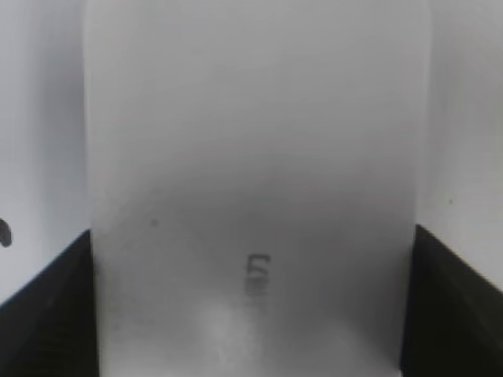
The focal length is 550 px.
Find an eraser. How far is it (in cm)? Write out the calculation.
Location: (256, 156)
Opposite edges: (89, 188), (415, 188)
Size in pixels = 415 - 89 = 326 px
True size ~ 5.8 cm
Depth = focal length * true size / size in pixels = 550 * 5.8 / 326 = 9.8 cm
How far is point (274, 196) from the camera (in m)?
0.096
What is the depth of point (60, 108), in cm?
14.6
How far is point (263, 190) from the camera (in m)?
0.096
